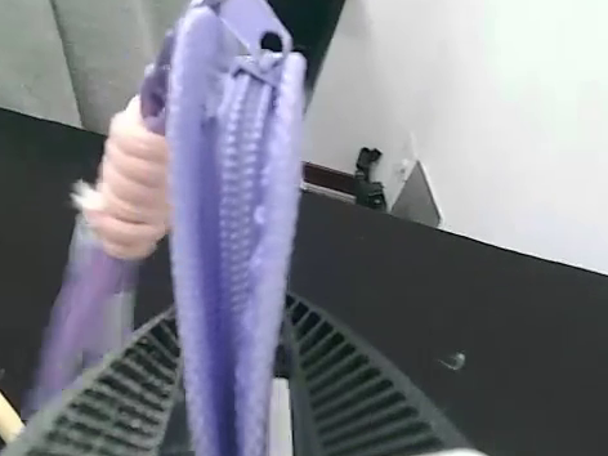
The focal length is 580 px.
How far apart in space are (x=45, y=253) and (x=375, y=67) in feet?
4.028

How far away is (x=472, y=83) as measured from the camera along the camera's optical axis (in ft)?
3.657

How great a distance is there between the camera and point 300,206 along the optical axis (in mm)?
503

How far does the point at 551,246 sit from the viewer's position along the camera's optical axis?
0.807 m

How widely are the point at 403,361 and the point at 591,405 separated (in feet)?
0.450

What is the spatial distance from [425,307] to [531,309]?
0.098 metres

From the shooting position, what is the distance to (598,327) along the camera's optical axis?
1.604 feet

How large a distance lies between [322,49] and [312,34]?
0.049 metres

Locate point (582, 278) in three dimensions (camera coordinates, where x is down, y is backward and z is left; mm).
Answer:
(45, -539, -250)

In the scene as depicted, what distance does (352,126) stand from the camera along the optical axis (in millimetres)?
1579

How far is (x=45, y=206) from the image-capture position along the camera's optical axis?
416 mm

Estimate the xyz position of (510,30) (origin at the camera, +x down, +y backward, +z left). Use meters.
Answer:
(-0.346, -1.018, -0.361)

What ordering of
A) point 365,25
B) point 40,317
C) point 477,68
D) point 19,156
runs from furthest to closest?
point 365,25
point 477,68
point 19,156
point 40,317

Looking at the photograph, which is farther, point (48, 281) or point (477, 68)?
point (477, 68)

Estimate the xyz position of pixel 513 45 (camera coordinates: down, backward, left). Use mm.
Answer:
(-313, -999, -358)

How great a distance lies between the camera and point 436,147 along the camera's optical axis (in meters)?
1.215

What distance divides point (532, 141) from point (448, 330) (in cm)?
55.8

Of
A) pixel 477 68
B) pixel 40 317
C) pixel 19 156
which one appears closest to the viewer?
pixel 40 317

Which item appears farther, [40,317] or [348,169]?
[348,169]

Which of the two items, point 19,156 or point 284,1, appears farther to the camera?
point 284,1

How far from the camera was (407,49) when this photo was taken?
1411 millimetres

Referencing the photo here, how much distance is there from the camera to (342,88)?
155.3cm

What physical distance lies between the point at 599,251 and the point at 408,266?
0.358 meters
